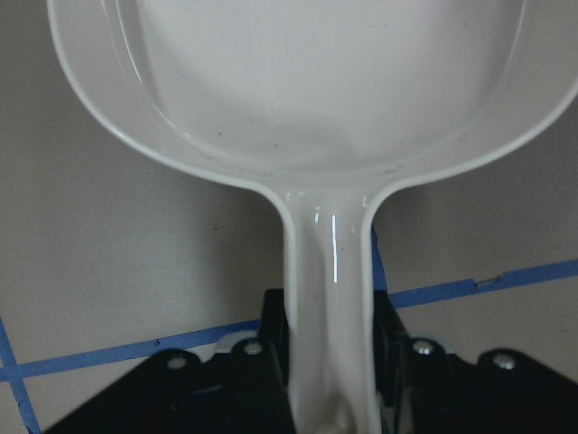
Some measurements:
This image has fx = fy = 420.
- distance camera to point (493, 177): 236 millimetres
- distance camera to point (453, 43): 210 millimetres
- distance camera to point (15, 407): 275 millimetres
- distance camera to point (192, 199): 245 millimetres
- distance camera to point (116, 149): 242 millimetres
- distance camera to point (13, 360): 269 millimetres
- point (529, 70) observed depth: 187 millimetres
